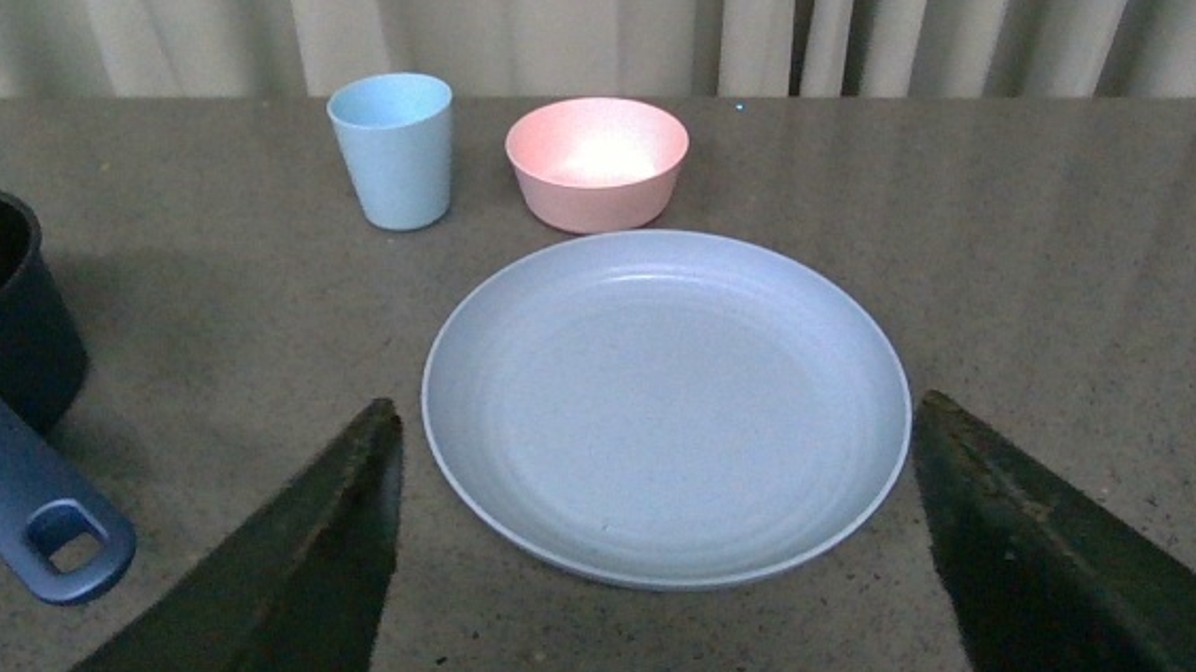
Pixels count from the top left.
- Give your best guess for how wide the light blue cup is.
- Approximately 6.6 cm
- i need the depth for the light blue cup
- Approximately 50.5 cm
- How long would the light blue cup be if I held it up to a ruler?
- Approximately 10.1 cm
